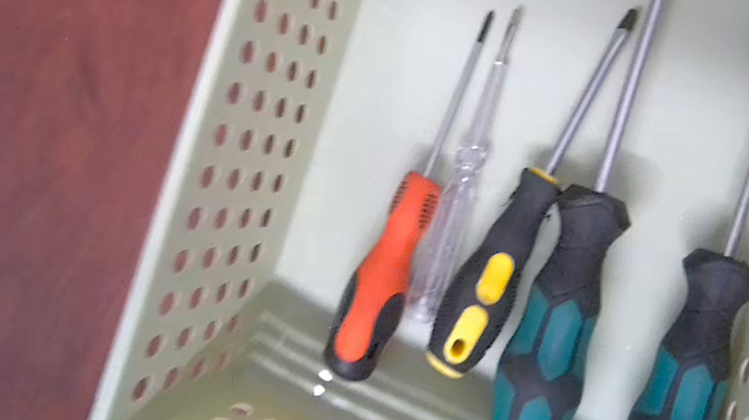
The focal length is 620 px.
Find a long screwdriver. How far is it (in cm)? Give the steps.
Pixel: (372, 300)
Edge pixels: (343, 377), (489, 12)
Span in the image = √((489 - 343)² + (377 - 12)²) = 393 px
Actual span ≈ 15.6 cm
Distance from the camera = focal length × actual span / span in the image = 620 × 15.6 / 393 = 24.6 cm
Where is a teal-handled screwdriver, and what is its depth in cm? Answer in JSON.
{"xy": [537, 392], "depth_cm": 22.4}
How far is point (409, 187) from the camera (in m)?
0.258
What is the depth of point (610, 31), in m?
0.262
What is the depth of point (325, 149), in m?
0.286
